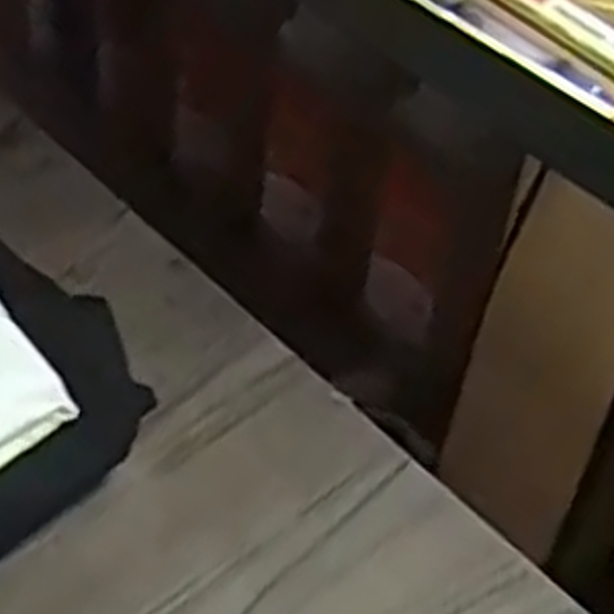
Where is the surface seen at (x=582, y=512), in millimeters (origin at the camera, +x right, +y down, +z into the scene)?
(173, 130, 831)

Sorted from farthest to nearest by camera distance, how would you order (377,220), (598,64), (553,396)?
(377,220) > (553,396) > (598,64)

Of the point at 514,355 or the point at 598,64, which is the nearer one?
the point at 598,64

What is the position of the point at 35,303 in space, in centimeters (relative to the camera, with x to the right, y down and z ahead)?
(-14.5, -0.2, 66.4)

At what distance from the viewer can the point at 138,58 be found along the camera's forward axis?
115.3cm

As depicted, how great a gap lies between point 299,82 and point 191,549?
0.450 metres

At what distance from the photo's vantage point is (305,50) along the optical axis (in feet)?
3.245

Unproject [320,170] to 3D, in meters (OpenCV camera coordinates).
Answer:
(0.010, -0.112, 1.040)

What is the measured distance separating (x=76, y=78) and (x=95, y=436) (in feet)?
2.329

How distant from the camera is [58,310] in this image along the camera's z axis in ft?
2.215

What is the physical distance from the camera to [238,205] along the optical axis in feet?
3.726

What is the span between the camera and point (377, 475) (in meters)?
0.725

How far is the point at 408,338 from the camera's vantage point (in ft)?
3.375

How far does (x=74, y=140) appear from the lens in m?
1.300

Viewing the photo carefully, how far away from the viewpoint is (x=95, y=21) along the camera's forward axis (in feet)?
3.922

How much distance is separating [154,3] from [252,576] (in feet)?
1.961

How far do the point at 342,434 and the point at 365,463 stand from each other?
27 mm

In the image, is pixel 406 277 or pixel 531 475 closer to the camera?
pixel 531 475

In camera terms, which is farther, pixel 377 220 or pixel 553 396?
pixel 377 220

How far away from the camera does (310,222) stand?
3.513 ft

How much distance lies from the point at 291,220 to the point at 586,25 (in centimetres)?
54.7

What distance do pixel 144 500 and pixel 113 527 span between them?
2.6cm

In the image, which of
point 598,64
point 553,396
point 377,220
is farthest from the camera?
point 377,220
